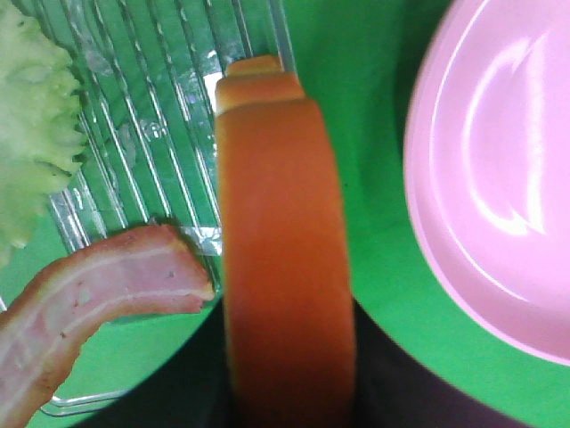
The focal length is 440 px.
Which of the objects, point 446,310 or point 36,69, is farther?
point 446,310

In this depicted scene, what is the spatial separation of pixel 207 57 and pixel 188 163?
4.7cm

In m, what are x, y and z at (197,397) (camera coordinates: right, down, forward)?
(-0.013, 0.031, 0.067)

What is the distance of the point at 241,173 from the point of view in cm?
6.6

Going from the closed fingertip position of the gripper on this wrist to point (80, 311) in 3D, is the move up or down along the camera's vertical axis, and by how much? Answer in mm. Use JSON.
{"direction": "down", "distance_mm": 22}

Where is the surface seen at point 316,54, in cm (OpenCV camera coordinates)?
(1.4, -5.7, 18.0)

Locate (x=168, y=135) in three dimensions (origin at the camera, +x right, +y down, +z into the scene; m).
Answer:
(-0.050, -0.026, 0.194)

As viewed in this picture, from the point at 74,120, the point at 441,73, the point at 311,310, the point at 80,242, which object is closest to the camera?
the point at 311,310

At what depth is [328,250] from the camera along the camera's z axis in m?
0.065

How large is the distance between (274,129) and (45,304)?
16.5cm

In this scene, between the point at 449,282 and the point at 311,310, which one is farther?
the point at 449,282

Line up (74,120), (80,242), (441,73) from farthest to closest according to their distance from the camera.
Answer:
(80,242), (74,120), (441,73)

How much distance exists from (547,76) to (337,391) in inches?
6.49

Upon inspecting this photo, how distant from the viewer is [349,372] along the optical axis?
0.067 meters

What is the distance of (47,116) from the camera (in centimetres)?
18.4

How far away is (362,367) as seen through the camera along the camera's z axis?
7.4 cm

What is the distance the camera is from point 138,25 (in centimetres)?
17.8

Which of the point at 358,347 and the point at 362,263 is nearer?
the point at 358,347

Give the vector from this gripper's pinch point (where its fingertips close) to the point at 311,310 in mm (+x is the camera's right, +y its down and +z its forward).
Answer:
(4, -15, -55)

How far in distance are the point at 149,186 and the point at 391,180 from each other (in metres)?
0.110

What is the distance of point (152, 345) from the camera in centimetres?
23.4

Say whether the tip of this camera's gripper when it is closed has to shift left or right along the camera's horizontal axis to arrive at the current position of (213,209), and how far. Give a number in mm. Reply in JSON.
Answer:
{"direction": "left", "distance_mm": 32}

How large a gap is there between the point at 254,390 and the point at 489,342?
20.4 centimetres

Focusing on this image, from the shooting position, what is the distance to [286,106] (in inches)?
2.81

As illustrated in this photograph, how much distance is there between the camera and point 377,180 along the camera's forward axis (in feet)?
0.654

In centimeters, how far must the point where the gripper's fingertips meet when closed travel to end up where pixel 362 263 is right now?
10.2
